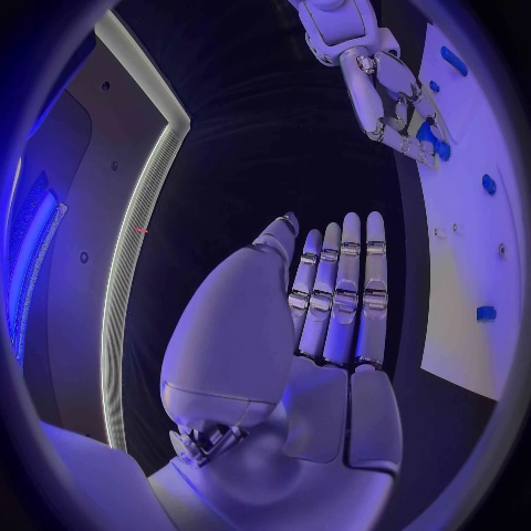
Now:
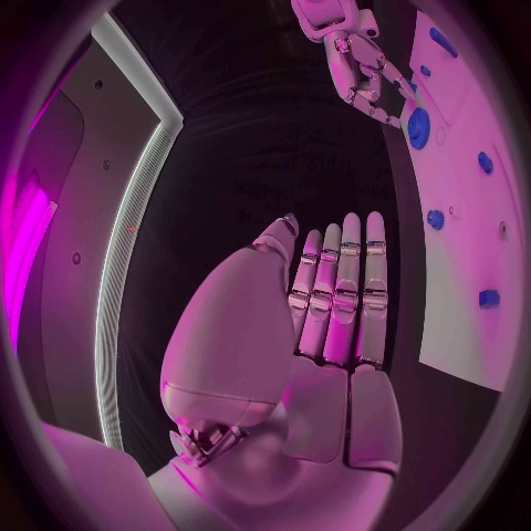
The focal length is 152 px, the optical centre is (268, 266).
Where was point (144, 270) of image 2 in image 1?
[151, 270]
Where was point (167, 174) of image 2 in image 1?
[174, 175]
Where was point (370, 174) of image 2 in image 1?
[374, 177]
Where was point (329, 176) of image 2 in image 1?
[334, 179]
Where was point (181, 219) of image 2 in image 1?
[189, 220]
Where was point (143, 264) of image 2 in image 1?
[150, 264]
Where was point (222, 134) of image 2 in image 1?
[229, 137]
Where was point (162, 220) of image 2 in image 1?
[169, 221]
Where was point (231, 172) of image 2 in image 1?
[238, 174]
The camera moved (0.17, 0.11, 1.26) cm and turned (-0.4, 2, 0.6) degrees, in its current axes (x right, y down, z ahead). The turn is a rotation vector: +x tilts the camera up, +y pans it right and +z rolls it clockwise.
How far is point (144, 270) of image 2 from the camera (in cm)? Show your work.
Match in image 1: (151, 270)
Lens distortion: too large to triangulate
Depth ≈ 80.3 cm
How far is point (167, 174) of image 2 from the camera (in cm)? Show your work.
Match in image 1: (174, 175)
Lens distortion: too large to triangulate
Depth ≈ 94.2 cm
